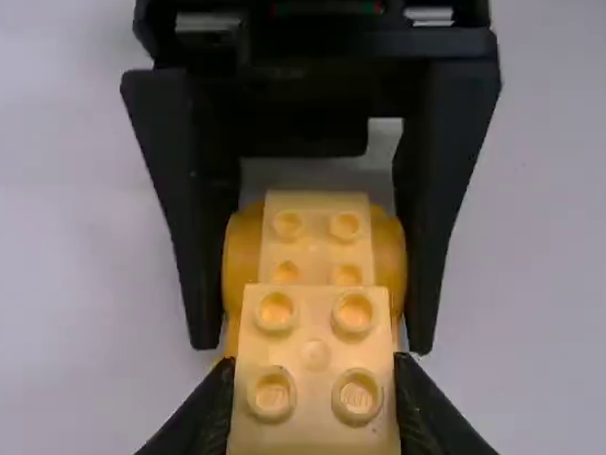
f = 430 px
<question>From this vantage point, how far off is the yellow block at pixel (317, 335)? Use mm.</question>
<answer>Maybe 90 millimeters.</answer>
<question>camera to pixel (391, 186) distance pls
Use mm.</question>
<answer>I'd say 186 millimeters.</answer>
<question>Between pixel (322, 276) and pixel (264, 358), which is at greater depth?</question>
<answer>The more distant is pixel (322, 276).</answer>
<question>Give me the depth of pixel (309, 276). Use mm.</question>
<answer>116 millimeters or so.</answer>
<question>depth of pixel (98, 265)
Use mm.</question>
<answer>Depth: 161 millimeters.</answer>
